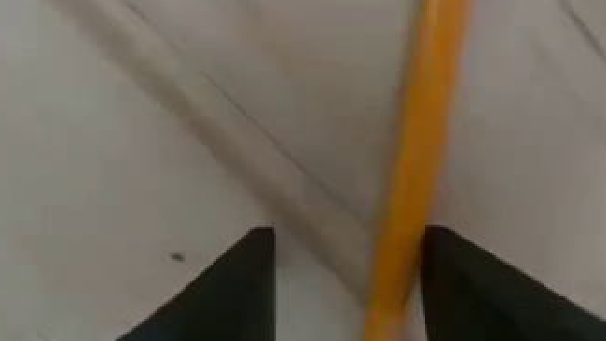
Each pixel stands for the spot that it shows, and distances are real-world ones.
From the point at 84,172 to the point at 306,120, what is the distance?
43mm

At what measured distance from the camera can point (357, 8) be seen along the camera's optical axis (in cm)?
10.9

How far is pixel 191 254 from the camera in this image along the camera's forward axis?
11.6 cm

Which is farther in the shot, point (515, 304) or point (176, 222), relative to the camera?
point (176, 222)

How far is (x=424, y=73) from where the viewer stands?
107 millimetres

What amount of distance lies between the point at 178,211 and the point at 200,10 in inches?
1.48

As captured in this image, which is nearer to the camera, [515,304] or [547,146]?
[515,304]

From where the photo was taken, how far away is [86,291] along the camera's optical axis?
11.7 centimetres

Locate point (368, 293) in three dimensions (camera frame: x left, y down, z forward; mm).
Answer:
(-13, 24, 119)

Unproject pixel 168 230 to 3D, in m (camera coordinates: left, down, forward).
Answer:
(0.026, 0.011, 0.115)

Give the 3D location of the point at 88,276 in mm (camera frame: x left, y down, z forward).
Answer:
(42, 21, 116)

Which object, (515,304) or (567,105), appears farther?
(567,105)

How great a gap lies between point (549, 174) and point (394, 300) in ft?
0.12

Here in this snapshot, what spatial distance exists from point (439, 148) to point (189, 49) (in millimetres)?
49

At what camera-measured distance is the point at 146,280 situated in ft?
0.38

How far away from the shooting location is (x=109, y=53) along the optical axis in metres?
0.11

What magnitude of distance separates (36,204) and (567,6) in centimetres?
10.5

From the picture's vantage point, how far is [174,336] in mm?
66

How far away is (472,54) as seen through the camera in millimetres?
111

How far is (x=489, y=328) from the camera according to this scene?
0.08 m
